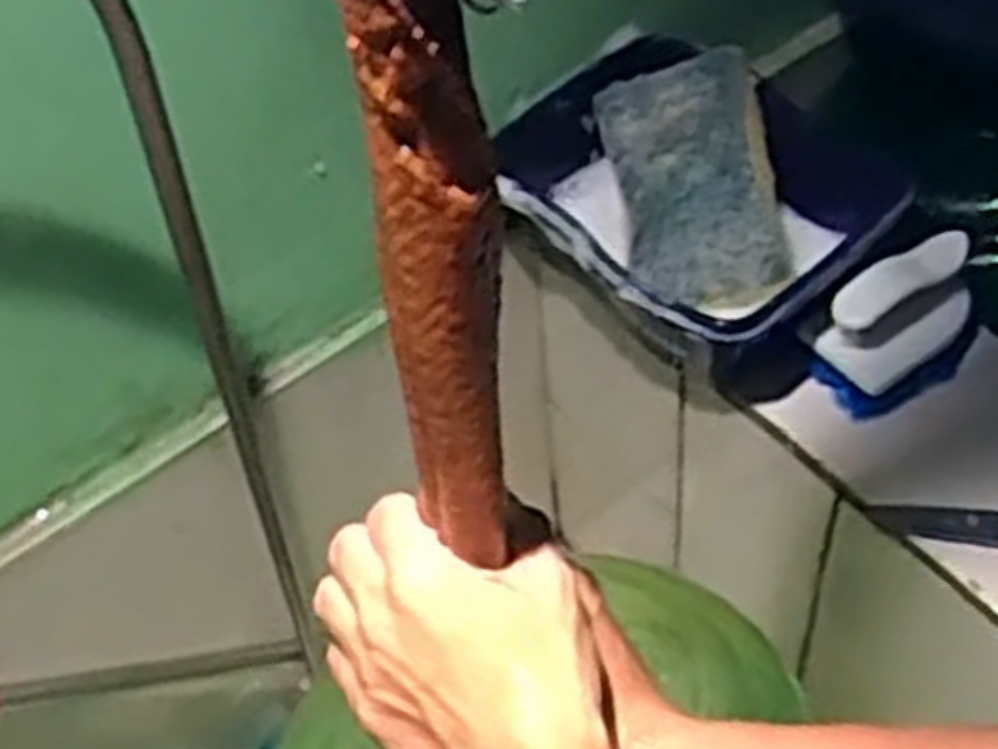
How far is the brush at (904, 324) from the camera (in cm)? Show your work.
Opposite edges: (964, 231), (853, 418)
Real size across the line of sight ≈ 11.5 cm
Apparent size = √((964 − 853)² + (418 − 231)²) = 217 px
Focal length ≈ 1410 px
Distance from the camera = focal length × real size / apparent size = 1410 × 11.5 / 217 = 74.7 cm
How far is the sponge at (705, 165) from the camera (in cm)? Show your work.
Opposite edges: (670, 66), (726, 316)
Real size across the line of sight ≈ 14.3 cm
Apparent size = √((726 − 670)² + (316 − 66)²) = 256 px
Distance from the camera = focal length × real size / apparent size = 1410 × 14.3 / 256 = 78.8 cm
